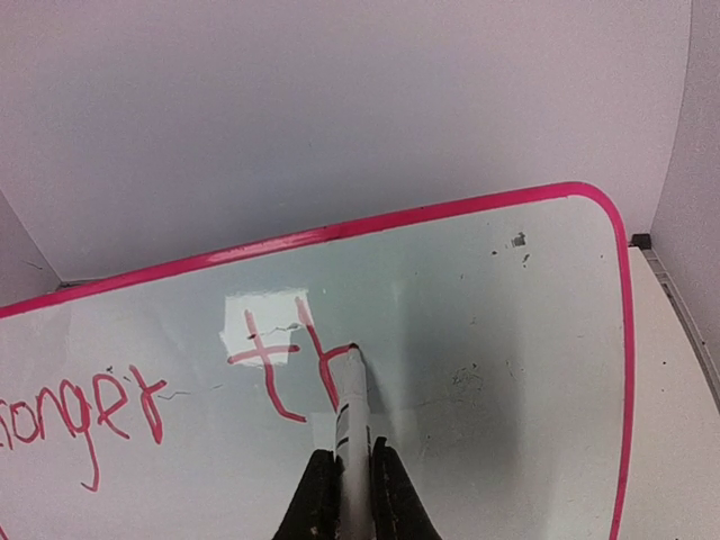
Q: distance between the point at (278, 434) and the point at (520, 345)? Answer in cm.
10.4 cm
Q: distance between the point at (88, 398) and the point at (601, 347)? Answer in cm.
23.4 cm
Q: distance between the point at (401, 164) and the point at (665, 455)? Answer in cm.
43.4 cm
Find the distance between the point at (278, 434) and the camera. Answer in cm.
14.8 cm
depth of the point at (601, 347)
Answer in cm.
14.1 cm
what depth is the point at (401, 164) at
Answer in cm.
46.2 cm
